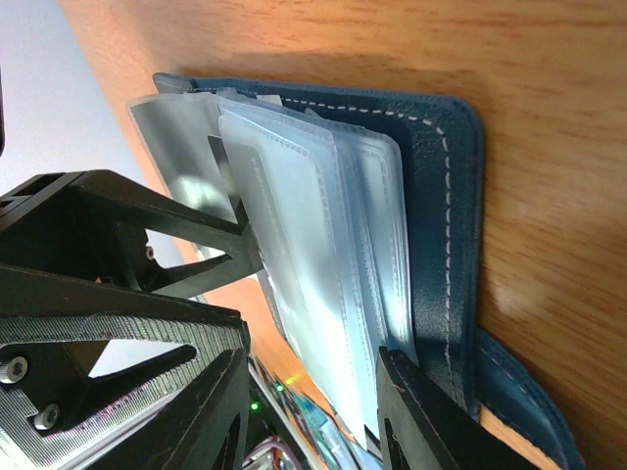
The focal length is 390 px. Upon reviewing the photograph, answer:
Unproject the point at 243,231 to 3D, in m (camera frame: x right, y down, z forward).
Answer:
(-0.027, 0.000, 0.153)

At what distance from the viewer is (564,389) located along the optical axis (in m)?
0.061

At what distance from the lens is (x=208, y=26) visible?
11.0 cm

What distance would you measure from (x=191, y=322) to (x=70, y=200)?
0.269 ft

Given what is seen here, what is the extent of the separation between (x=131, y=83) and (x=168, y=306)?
211 mm

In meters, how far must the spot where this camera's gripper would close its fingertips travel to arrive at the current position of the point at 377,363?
0.016

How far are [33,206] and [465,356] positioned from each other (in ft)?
0.479

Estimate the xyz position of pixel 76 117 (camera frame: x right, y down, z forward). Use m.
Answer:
(-0.323, -0.158, 0.527)

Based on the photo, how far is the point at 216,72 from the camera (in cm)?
12.2

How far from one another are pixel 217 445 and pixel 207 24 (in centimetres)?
10.8

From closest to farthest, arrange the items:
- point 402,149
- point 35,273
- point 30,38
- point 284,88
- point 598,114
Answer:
point 598,114 < point 402,149 < point 284,88 < point 35,273 < point 30,38

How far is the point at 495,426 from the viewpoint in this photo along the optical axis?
0.270 ft

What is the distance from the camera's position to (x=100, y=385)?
0.128 m

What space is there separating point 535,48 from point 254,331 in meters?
0.315

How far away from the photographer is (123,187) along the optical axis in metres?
0.156

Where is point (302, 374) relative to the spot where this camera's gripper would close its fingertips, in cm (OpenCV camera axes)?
(-0.6, 5.5, 14.5)

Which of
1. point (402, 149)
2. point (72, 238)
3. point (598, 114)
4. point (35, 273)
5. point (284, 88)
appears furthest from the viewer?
point (72, 238)

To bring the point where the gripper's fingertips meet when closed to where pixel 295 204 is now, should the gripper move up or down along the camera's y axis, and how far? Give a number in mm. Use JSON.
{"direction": "up", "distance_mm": 40}

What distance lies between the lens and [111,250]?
16.1cm

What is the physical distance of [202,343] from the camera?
0.115 metres

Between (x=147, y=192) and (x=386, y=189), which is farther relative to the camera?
(x=147, y=192)

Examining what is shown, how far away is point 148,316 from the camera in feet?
0.353

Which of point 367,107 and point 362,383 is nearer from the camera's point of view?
point 367,107

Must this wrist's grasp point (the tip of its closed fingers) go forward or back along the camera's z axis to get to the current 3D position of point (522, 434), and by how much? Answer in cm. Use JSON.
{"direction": "back", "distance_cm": 2.1}

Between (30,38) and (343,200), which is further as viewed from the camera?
(30,38)

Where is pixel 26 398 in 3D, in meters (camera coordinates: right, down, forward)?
(-0.084, 0.049, 0.112)

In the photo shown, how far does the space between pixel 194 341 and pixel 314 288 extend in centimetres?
4.1
